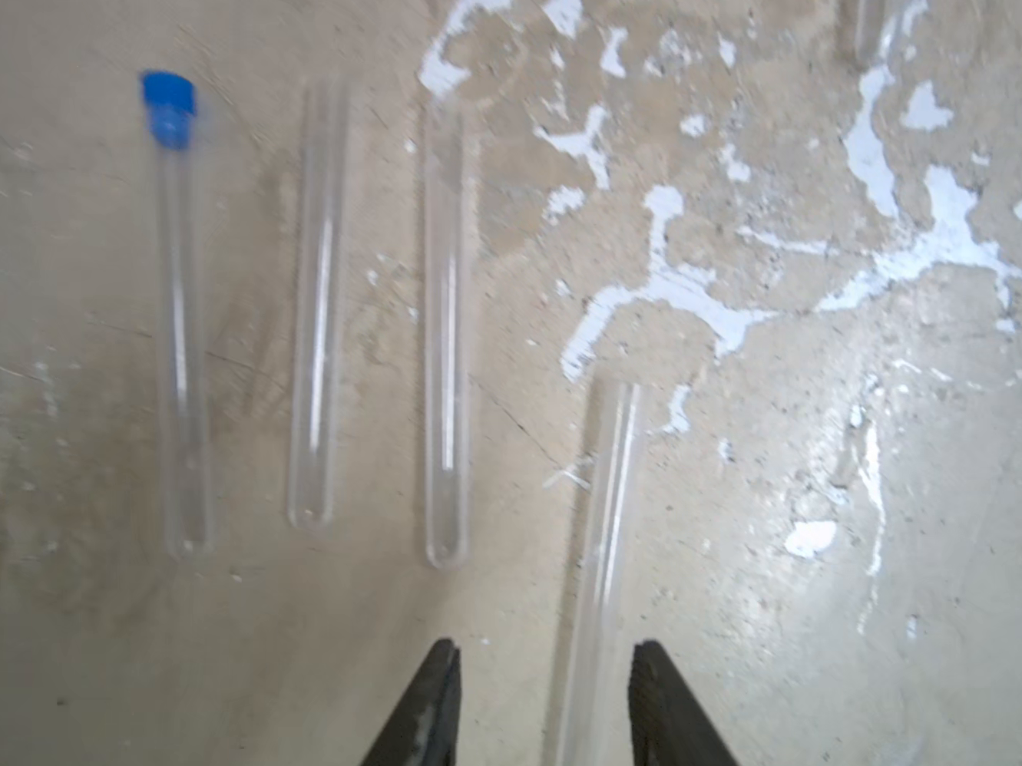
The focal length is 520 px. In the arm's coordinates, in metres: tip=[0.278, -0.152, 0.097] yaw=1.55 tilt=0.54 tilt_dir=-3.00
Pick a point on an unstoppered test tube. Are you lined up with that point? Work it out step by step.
Unstoppered test tube: at (596, 564)
Spot straight below the gripper: (570, 550)
Error right in the image ~ 0.009 m
Error up in the image ~ -0.004 m
Image right, in the arm's axes = (cos(yaw), sin(yaw)) = (cos(1.55), sin(1.55)) = (0.021, 1.000)
Image up, in the arm's axes = (-sin(yaw), cos(yaw)) = (-1.000, 0.021)
Move = error right * image right + error up * image up = 0.009 * (0.021, 1.000) + (-0.004) * (-1.000, 0.021) = (0.004, 0.009) m
New position = tip + move = (0.278, -0.152) + (0.004, 0.009) = (0.282, -0.143) m
Distance to move = sqrt(0.004**2 + 0.009**2) = 0.010 m
Lined up (within 0.02 m)? 0.010 < 0.02, so yes
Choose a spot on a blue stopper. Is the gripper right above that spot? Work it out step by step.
Blue stopper: at (167, 105)
Spot straight below the gripper: (570, 550)
Error right in the image ~ -0.140 m
Error up in the image ~ 0.146 m
Image right, in the arm's axes = (cos(yaw), sin(yaw)) = (cos(1.55), sin(1.55)) = (0.021, 1.000)
Image up, in the arm's axes = (-sin(yaw), cos(yaw)) = (-1.000, 0.021)
Move = error right * image right + error up * image up = -0.140 * (0.021, 1.000) + 0.146 * (-1.000, 0.021) = (-0.149, -0.137) m
New position = tip + move = (0.278, -0.152) + (-0.149, -0.137) = (0.129, -0.289) m
Distance to move = sqrt((-0.149)**2 + (-0.137)**2) = 0.202 m
Lined up (within 0.02 m)? 0.202 >= 0.02, so no
